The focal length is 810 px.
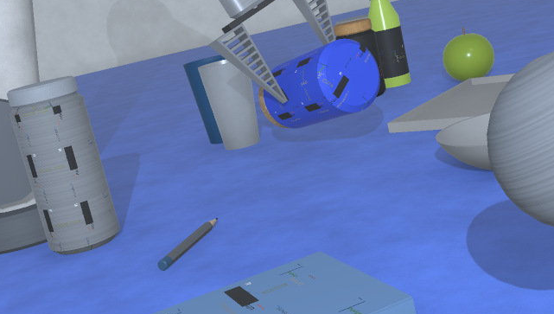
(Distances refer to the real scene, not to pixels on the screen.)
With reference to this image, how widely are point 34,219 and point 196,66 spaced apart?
36.3 centimetres

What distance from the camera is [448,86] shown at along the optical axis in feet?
3.74

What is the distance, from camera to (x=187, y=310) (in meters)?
0.51

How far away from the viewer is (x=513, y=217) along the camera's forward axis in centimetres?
56.9

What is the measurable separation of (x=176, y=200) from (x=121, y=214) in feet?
0.19

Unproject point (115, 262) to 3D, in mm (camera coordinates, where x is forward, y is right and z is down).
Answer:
(684, -135, 88)

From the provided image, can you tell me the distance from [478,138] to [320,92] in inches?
6.36

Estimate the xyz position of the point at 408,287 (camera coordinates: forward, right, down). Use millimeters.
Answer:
(493, 80, 79)

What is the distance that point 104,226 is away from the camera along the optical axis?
2.422 ft

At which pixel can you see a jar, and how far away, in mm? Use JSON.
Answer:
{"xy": [322, 85], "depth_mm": 800}

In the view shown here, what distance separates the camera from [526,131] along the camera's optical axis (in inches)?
11.21

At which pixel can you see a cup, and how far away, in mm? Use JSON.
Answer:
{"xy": [231, 103], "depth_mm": 1026}

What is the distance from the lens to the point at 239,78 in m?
1.02

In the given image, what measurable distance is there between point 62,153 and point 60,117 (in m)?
0.03

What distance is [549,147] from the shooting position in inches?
10.98

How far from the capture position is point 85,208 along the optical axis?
2.384 feet
